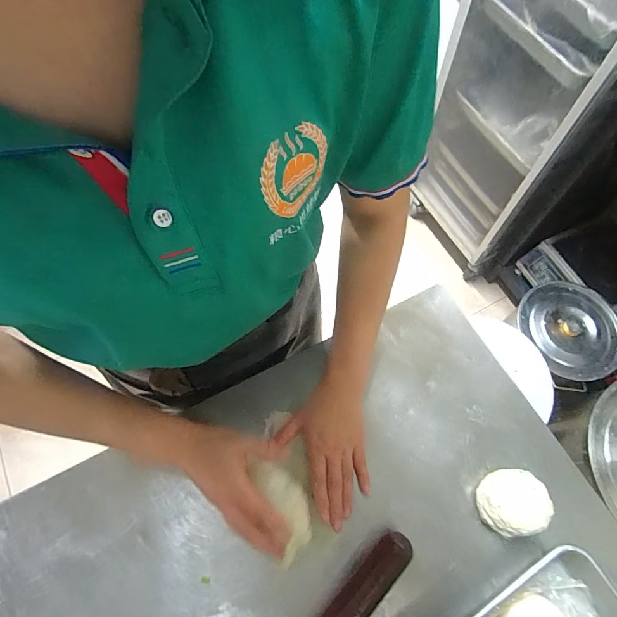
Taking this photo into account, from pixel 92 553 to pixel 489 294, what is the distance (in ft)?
5.143

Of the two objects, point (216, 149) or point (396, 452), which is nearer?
point (216, 149)

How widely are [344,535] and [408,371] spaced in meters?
0.230

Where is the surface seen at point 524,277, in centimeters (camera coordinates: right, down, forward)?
(85.3, -11.5, 135.5)

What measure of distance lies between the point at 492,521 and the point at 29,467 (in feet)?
5.158

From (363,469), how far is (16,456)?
4.768 feet

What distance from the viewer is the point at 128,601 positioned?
397 millimetres

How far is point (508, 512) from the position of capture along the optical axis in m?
0.371

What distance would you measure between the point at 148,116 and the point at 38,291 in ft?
0.360

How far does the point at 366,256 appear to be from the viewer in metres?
0.400

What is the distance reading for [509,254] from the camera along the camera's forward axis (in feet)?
4.590

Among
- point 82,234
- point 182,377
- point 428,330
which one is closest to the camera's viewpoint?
point 82,234

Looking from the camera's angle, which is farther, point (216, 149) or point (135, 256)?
point (135, 256)

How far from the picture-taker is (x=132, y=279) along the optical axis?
0.739 ft

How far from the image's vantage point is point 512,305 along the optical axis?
1424 millimetres

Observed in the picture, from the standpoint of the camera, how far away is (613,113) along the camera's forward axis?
88.9cm

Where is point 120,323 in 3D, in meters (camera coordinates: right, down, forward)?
(-0.116, 0.011, 0.241)

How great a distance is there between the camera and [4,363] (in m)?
0.338

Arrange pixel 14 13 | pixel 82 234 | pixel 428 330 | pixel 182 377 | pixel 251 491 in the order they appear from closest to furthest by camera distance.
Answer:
pixel 14 13, pixel 82 234, pixel 251 491, pixel 182 377, pixel 428 330

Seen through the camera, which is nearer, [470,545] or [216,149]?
[216,149]

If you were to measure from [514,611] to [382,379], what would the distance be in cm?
30.4

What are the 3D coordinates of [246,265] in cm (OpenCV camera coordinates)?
(-3.9, -2.6, 24.9)

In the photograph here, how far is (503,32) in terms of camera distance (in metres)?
0.984
